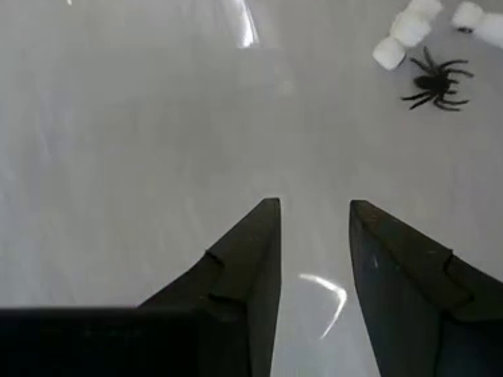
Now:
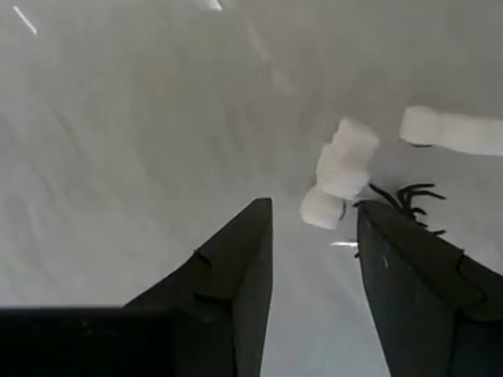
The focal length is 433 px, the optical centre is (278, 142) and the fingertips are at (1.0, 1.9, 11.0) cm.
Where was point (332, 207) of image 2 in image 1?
[398, 49]
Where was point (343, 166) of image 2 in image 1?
[413, 19]
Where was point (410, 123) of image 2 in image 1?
[463, 9]
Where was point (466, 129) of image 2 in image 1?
[501, 21]
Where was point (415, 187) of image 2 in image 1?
[454, 62]
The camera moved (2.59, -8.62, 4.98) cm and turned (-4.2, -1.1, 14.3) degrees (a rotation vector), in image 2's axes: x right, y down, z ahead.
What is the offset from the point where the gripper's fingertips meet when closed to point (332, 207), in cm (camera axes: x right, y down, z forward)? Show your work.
Same point in image 1: (398, 49)
Lens distortion: small
Corrected for the turn = (398, 49) rotated by (4.2, 1.1, -14.3) degrees = (378, -14)
Disparity in y = -14 - 207 = -221 px
Pixels from centre = -14 - 142 = -156 px
Depth = (focal length * move down - pixels from centre * move ahead) / disparity = (433 * (-8.62) - (-156) * 4.98) / (-221) = (-3732.46 - (-776.88)) / (-221) = -2955.58 / (-221) = 13.4 cm
Right of the camera = (x - centre x) * depth / focal length = (332 - 278) * 13.4 / 433 = 1.7 cm
Down from the camera = (y - centre y) * depth / focal length = (207 - 142) * 13.4 / 433 = 2.0 cm
Offset = (right, down, depth) - fingertips = (1.7, 2.0, 13.4) - (1.0, 1.9, 11.0) = (0.7, 0.1, 2.4) cm
Between the fingers? no
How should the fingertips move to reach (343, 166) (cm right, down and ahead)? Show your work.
Same point in image 1: (413, 19)
Lens distortion: small
Corrected for the turn = (413, 19) rotated by (4.2, 1.1, -14.3) degrees = (386, -48)
Disparity in y = -48 - 166 = -214 px
Pixels from centre = -48 - 142 = -190 px
Depth = (focal length * move down - pixels from centre * move ahead) / disparity = (433 * (-8.62) - (-190) * 4.98) / (-214) = (-3732.46 - (-946.2)) / (-214) = -2786.26 / (-214) = 13.0 cm
Right of the camera = (x - centre x) * depth / focal length = (343 - 278) * 13.0 / 433 = 2.0 cm
Down from the camera = (y - centre y) * depth / focal length = (166 - 142) * 13.0 / 433 = 0.7 cm
Offset = (right, down, depth) - fingertips = (2.0, 0.7, 13.0) - (1.0, 1.9, 11.0) = (1.0, -1.2, 2.0) cm
Between the fingers? no
